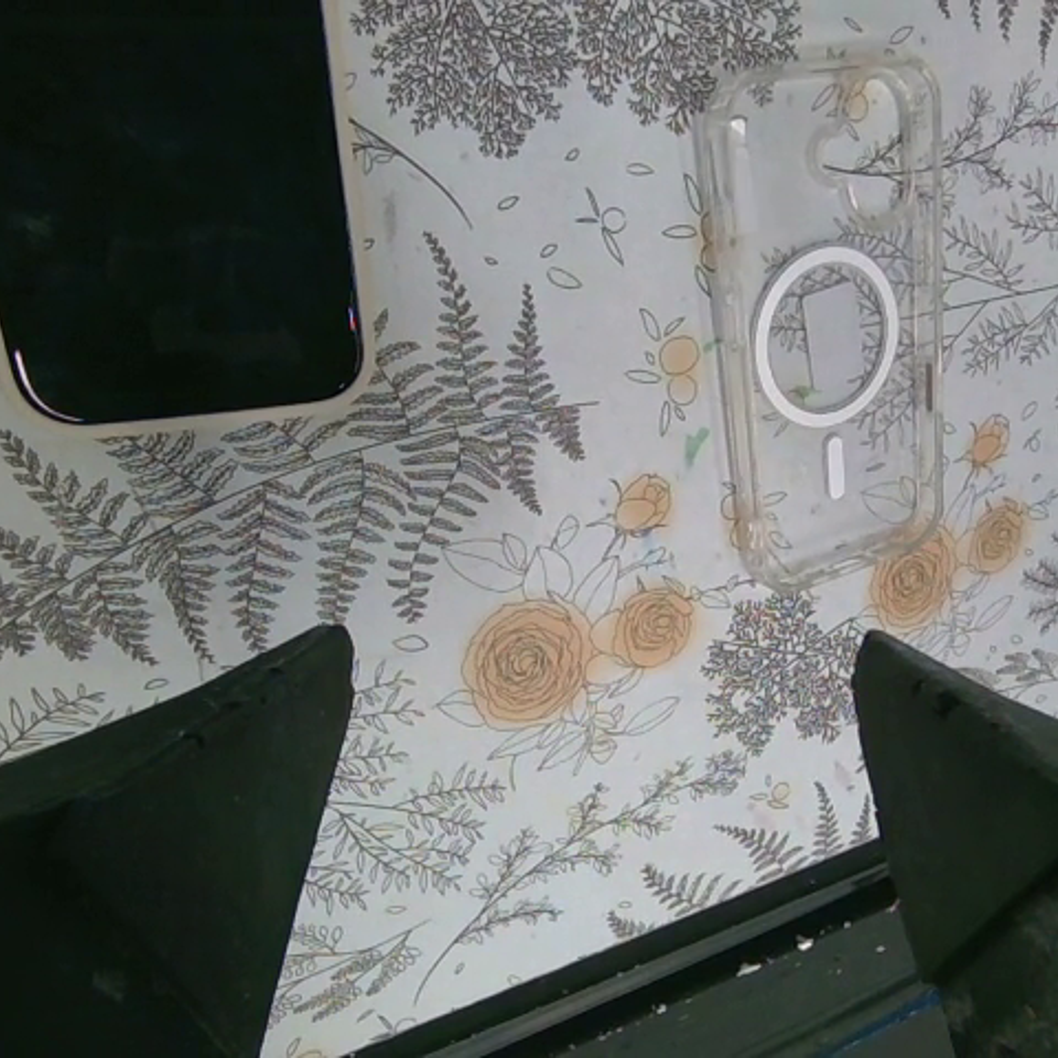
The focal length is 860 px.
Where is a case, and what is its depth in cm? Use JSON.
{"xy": [821, 148], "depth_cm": 24.9}
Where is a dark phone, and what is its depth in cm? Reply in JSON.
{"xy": [146, 142], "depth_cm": 16.9}
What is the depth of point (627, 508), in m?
0.252
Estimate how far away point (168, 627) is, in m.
0.207
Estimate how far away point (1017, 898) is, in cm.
8.9
